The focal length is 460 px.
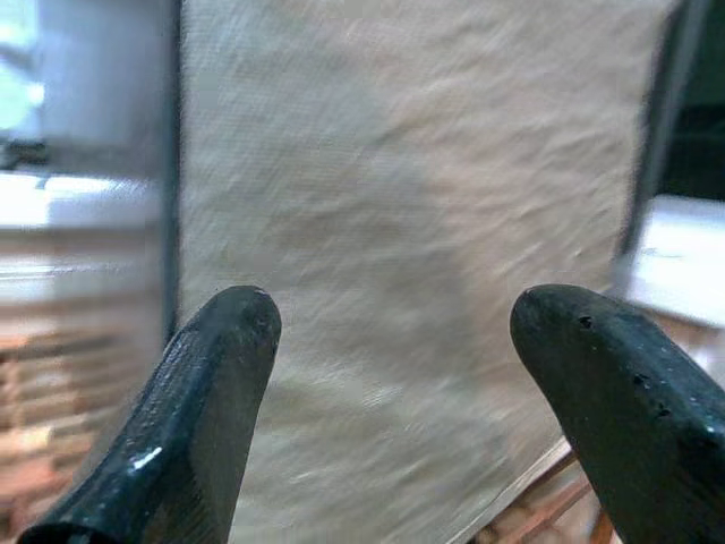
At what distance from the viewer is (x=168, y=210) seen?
16.0cm

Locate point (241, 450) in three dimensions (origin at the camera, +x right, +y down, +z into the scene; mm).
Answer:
(-21, 32, 79)

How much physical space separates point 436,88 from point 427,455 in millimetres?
183

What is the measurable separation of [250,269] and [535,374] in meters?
0.103

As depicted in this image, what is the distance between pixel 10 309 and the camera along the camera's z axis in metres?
0.508

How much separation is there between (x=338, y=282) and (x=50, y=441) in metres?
0.323

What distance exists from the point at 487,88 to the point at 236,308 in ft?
0.586

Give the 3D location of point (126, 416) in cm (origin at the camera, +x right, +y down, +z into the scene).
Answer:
(-3.0, 1.9, 5.8)

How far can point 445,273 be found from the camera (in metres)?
0.221

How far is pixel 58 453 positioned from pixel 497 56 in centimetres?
40.5

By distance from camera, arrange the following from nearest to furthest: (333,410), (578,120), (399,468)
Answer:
(333,410) < (399,468) < (578,120)

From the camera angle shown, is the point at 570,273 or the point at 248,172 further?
the point at 570,273

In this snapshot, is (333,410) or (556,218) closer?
(333,410)

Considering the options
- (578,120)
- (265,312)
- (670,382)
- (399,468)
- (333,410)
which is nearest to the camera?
(670,382)

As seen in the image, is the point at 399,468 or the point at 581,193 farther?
the point at 581,193

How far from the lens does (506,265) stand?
0.837 feet

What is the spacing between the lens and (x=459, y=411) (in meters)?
0.255

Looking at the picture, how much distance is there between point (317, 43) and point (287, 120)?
2.9 cm

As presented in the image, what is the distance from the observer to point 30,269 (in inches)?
19.98

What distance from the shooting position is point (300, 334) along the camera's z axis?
17.6 cm

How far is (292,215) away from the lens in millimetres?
164

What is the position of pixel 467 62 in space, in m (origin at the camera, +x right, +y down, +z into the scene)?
(0.047, -0.091, 0.200)

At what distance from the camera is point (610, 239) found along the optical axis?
0.361 meters
